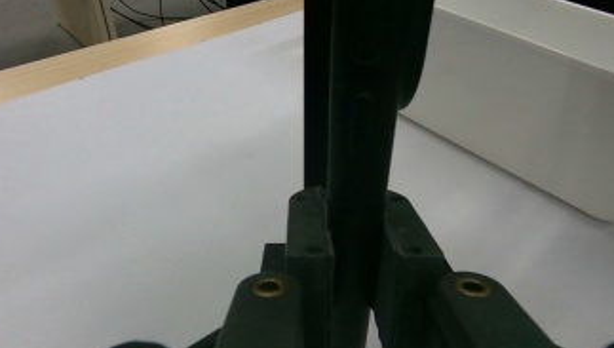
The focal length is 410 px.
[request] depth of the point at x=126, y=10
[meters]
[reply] 1.846
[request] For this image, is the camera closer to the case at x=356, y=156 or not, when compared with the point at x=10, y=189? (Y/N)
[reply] Y
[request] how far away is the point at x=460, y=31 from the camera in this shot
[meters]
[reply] 0.280
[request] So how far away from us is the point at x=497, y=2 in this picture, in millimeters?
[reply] 372
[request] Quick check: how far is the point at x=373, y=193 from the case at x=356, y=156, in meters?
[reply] 0.008
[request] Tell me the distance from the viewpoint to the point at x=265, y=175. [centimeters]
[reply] 28.6
